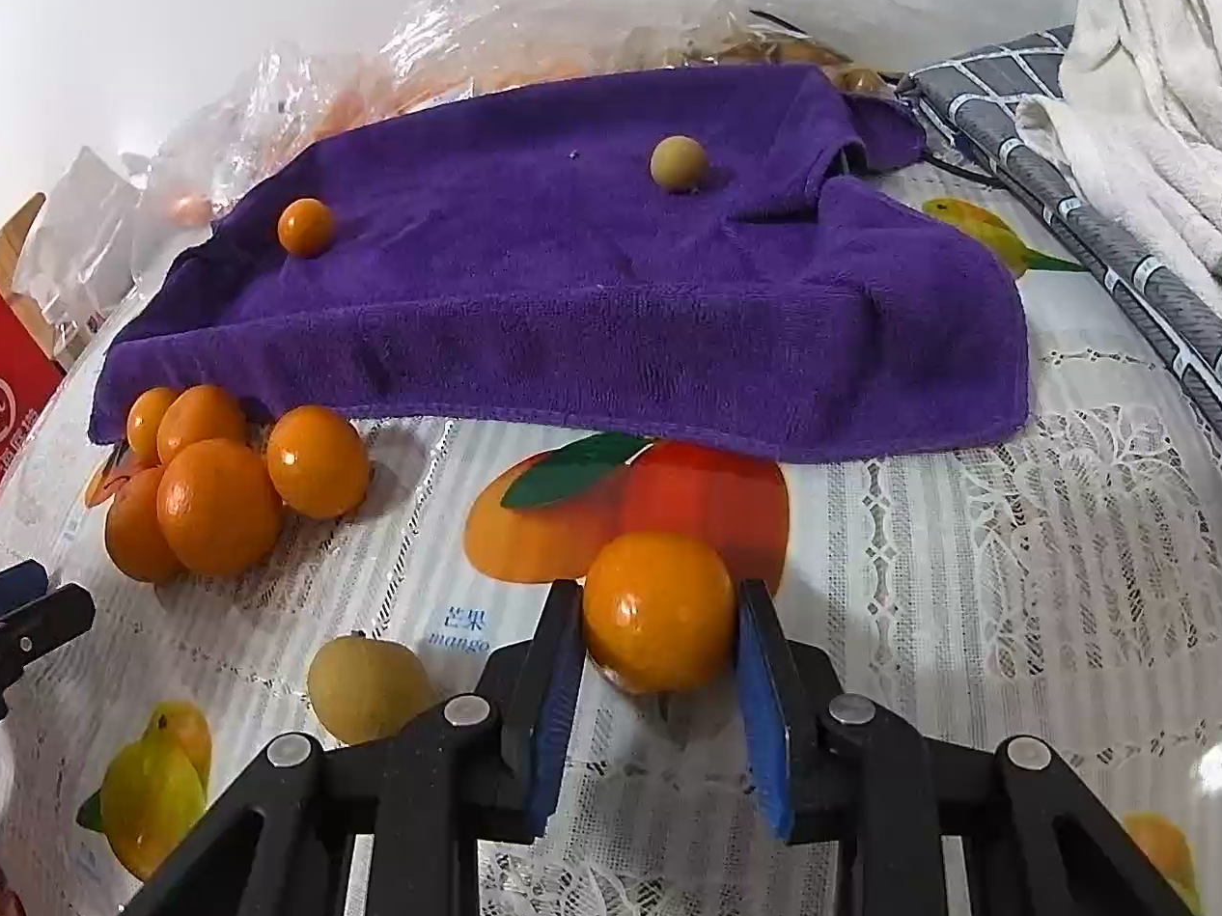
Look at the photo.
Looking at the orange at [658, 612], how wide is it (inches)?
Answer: 1.1 in
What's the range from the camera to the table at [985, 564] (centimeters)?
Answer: 12.2 cm
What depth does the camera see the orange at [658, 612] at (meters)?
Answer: 0.100 m
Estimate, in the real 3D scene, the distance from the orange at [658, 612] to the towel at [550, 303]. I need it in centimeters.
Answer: 8.4 cm
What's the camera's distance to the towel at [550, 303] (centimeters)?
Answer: 14.6 cm
